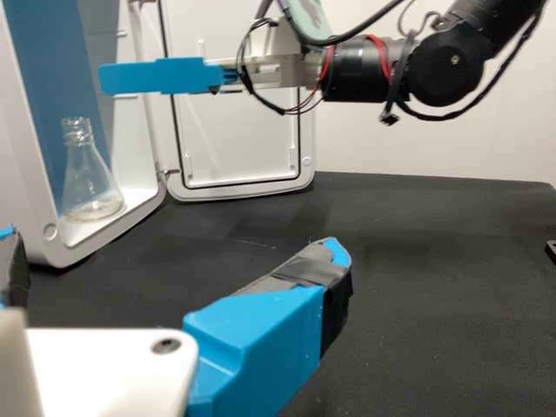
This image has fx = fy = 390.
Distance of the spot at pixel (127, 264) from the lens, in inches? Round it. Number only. 20
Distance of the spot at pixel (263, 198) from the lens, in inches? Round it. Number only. 28
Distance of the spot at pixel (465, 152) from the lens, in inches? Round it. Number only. 31
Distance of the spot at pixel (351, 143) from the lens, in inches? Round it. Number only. 33
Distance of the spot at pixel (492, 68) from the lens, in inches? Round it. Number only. 28
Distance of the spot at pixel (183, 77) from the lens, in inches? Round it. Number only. 15
